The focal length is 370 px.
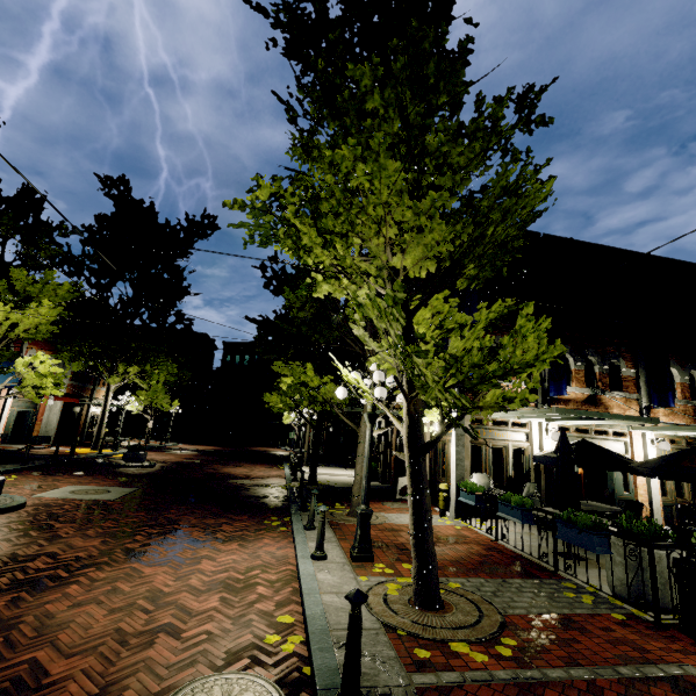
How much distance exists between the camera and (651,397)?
13.0 m

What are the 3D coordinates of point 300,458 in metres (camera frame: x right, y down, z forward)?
(-2.57, 6.00, 20.65)

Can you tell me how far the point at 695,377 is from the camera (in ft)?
45.3

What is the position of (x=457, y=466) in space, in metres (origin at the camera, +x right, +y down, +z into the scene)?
(3.32, 3.53, 11.19)

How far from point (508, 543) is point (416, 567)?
443 centimetres

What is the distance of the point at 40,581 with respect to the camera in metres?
5.37

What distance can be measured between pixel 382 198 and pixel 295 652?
537 centimetres

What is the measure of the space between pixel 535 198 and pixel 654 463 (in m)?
6.49

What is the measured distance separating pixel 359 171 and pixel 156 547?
7.41 metres

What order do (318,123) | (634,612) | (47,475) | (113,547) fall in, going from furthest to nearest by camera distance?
(47,475)
(318,123)
(113,547)
(634,612)

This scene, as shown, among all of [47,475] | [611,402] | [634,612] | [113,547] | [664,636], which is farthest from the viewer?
[47,475]

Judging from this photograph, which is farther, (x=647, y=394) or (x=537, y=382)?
(x=647, y=394)

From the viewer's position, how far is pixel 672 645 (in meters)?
4.56

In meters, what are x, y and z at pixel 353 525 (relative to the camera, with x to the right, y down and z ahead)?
(0.17, 4.41, 9.37)

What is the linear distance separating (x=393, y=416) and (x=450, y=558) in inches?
134

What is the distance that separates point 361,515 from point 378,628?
8.09 ft

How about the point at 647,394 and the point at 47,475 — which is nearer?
the point at 647,394

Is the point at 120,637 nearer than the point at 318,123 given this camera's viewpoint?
Yes

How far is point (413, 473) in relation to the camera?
5311mm

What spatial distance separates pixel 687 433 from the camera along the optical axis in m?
12.4

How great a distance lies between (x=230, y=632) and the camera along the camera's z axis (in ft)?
14.4

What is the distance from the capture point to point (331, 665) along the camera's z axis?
3656 millimetres

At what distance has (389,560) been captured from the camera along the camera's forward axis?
694 centimetres
